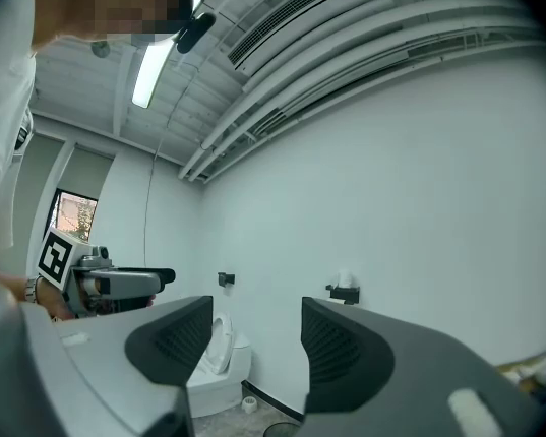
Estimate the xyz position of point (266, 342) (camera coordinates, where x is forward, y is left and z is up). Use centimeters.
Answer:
(103.9, 2.8, -101.6)

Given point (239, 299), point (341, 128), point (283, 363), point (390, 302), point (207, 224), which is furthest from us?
point (207, 224)

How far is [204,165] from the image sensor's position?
6.706 feet

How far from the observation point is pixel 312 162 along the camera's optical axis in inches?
48.45

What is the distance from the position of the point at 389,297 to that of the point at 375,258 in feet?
0.736

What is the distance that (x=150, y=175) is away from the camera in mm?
2001

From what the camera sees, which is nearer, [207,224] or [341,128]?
[341,128]

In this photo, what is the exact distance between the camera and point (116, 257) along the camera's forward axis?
4.579 ft

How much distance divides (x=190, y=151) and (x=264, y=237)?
200.4 centimetres

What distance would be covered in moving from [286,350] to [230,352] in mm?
412

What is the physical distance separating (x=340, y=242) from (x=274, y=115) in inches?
52.98

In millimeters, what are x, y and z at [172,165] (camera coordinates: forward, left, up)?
(2307, 1746, 968)

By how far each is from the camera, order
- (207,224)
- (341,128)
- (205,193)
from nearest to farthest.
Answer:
(341,128) < (207,224) < (205,193)

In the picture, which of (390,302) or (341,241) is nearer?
(390,302)

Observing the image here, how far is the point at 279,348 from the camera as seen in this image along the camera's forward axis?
3.160 ft

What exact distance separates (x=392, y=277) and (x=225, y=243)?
1623 millimetres

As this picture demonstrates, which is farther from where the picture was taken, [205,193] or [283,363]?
[205,193]

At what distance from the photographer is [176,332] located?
0.053m

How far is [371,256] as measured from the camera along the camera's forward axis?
796mm

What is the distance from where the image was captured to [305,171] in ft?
4.117

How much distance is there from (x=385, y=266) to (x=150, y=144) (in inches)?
122.88

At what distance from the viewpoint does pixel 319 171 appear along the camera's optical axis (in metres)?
1.163

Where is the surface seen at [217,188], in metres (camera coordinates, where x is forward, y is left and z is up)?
(2.291, 0.869, 0.479)
